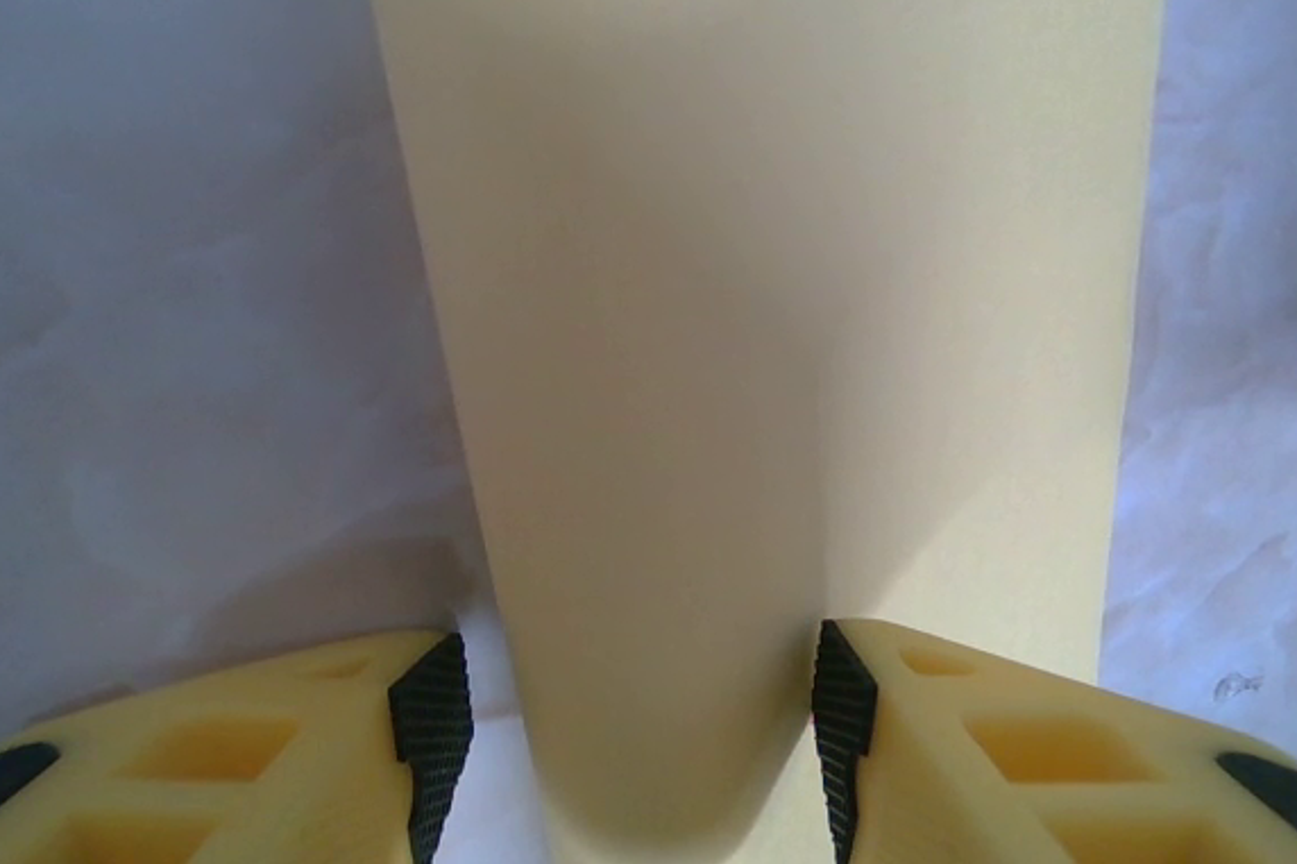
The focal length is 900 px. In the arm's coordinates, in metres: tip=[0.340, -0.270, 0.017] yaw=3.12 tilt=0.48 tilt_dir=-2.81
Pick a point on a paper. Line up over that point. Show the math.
Paper: at (824, 123)
Going straight down, the gripper lands at: (613, 629)
Offset right in the picture ≈ 0.023 m
Offset up in the picture ≈ 0.054 m
Picture right, in the arm's axes = (cos(yaw), sin(yaw)) = (cos(3.12), sin(3.12)) = (-1.000, 0.022)
Picture up, in the arm's axes = (-sin(yaw), cos(yaw)) = (-0.022, -1.000)
Move = offset right × picture right + offset up × picture up = 0.023 × (-1.000, 0.022) + 0.054 × (-0.022, -1.000) = (-0.024, -0.053) m
Goal = tip + move = (0.340, -0.270) + (-0.024, -0.053) = (0.316, -0.323) m
Distance to move = √((-0.024)² + (-0.053)²) = 0.058 m
Lined up before moving (within 0.02 m)? 0.058 ≥ 0.02, so no
